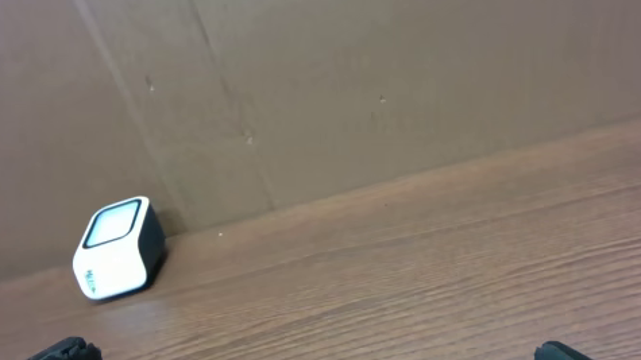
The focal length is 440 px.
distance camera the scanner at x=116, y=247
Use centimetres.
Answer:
Roughly 54.2 cm.
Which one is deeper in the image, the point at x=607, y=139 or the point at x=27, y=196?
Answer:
The point at x=27, y=196 lies farther out.
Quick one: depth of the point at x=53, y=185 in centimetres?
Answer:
That's 68.2 cm.
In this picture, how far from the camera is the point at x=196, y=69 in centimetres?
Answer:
Looks like 59.4 cm.
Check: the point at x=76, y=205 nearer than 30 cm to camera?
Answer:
no
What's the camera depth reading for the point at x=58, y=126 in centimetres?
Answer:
64.2 cm, roughly.
